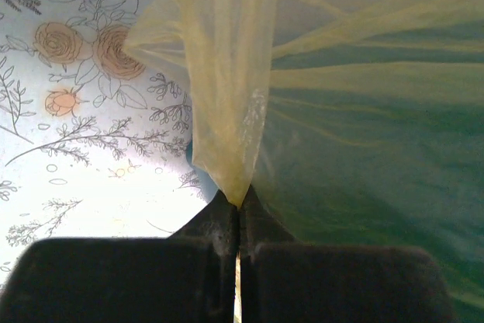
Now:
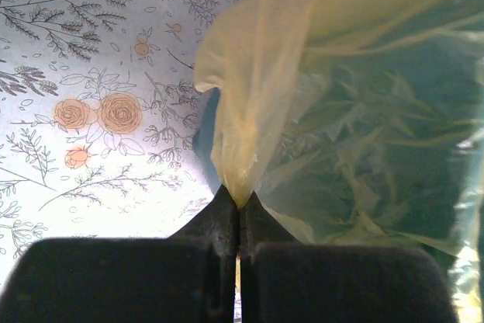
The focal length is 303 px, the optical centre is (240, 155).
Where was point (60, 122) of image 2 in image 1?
[42, 52]
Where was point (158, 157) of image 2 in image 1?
[163, 114]
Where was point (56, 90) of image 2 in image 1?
[38, 6]
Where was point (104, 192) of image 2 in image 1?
[93, 149]
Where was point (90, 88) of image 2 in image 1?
[85, 12]
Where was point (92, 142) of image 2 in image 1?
[83, 84]
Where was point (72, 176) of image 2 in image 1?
[54, 125]
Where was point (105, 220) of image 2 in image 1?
[92, 184]
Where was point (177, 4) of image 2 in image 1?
out of view
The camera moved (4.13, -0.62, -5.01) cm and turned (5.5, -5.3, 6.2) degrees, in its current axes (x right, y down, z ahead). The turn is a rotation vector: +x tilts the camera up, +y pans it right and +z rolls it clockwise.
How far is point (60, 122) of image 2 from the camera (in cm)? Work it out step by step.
Match in image 1: (42, 52)
Lens distortion: small
With the camera's turn undone = (42, 52) rotated by (-5.5, 5.3, -6.2) degrees = (76, 107)
Disparity in x = 76 - 60 = 16 px
Pixels from centre = 76 - 240 = -164 px
Depth = (focal length × move right - pixels from centre × move ahead) / disparity = (303 × 4.13 - (-164) × (-5.01)) / 16 = (1251.39 - 821.64) / 16 = 429.75 / 16 = 26.9 cm
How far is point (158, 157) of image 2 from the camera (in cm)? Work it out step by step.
Match in image 1: (163, 114)
Lens distortion: small
With the camera's turn undone = (163, 114) rotated by (-5.5, 5.3, -6.2) degrees = (190, 151)
Disparity in x = 190 - 158 = 32 px
Pixels from centre = 190 - 240 = -50 px
Depth = (focal length × move right - pixels from centre × move ahead) / disparity = (303 × 4.13 - (-50) × (-5.01)) / 32 = (1251.39 - 250.5) / 32 = 1000.89 / 32 = 31.3 cm
